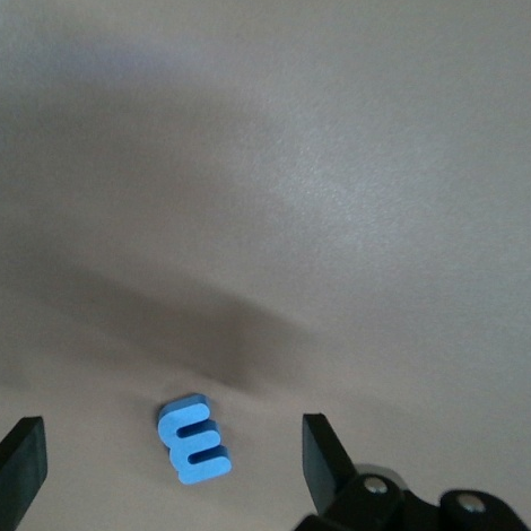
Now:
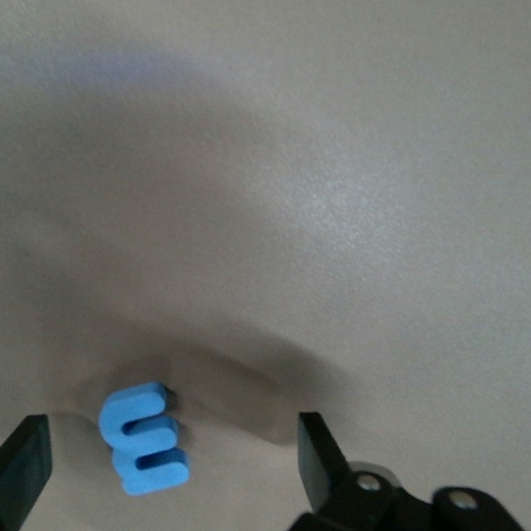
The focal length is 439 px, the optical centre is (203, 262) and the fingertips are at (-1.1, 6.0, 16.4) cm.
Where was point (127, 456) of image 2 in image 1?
[181, 454]
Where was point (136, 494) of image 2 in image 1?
[189, 483]
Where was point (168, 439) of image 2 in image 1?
[213, 439]
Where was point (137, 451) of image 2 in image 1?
[189, 449]
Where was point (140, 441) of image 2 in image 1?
[191, 441]
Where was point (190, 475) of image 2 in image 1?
[232, 465]
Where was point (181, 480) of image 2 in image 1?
[225, 470]
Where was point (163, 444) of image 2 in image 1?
[209, 443]
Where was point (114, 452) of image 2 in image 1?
[171, 451]
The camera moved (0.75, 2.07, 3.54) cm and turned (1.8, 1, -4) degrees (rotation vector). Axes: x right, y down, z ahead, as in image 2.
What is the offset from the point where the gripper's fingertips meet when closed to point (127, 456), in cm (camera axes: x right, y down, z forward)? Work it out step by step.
Match in image 1: (181, 454)
Lens distortion: small
Without the rotation = (181, 454) rotated by (-1.8, -1, 4) degrees = (159, 469)
Disparity in x = 159 - 127 = 32 px
Pixels from centre = 159 - 203 = -44 px
Depth = (focal length · move right - pixels from centre · move ahead) / disparity = (439 · 0.75 - (-44) · 3.54) / 32 = (329.25 - (-155.76)) / 32 = 485.01 / 32 = 15.2 cm
Right of the camera = (x - centre x) · depth / focal length = (127 - 203) · 15.2 / 439 = -2.6 cm
Down from the camera = (y - centre y) · depth / focal length = (456 - 262) · 15.2 / 439 = 6.7 cm
Offset = (right, down, depth) - fingertips = (-2.6, 6.7, 15.2) - (-1.1, 6.0, 16.4) = (-1.5, 0.7, -1.2) cm
Between the fingers? yes
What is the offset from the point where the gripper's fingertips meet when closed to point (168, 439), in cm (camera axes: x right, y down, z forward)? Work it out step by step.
Match in image 1: (213, 439)
Lens distortion: small
Without the rotation = (213, 439) rotated by (-1.8, -1, 4) degrees = (192, 455)
Disparity in x = 192 - 168 = 24 px
Pixels from centre = 192 - 203 = -11 px
Depth = (focal length · move right - pixels from centre · move ahead) / disparity = (439 · 0.75 - (-11) · 3.54) / 24 = (329.25 - (-38.94)) / 24 = 368.19 / 24 = 15.3 cm
Right of the camera = (x - centre x) · depth / focal length = (168 - 203) · 15.3 / 439 = -1.2 cm
Down from the camera = (y - centre y) · depth / focal length = (439 - 262) · 15.3 / 439 = 6.2 cm
Offset = (right, down, depth) - fingertips = (-1.2, 6.2, 15.3) - (-1.1, 6.0, 16.4) = (-0.1, 0.2, -1.1) cm
Between the fingers? yes
